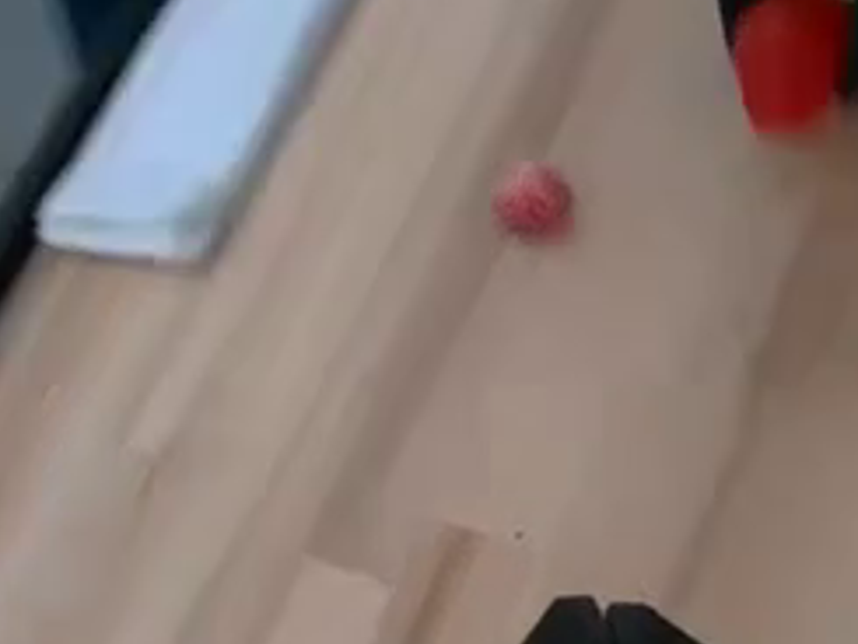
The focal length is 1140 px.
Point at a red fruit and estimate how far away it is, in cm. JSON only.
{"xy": [789, 40], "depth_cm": 36.0}
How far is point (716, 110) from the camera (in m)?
0.41
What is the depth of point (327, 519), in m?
0.41
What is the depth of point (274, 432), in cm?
44.0
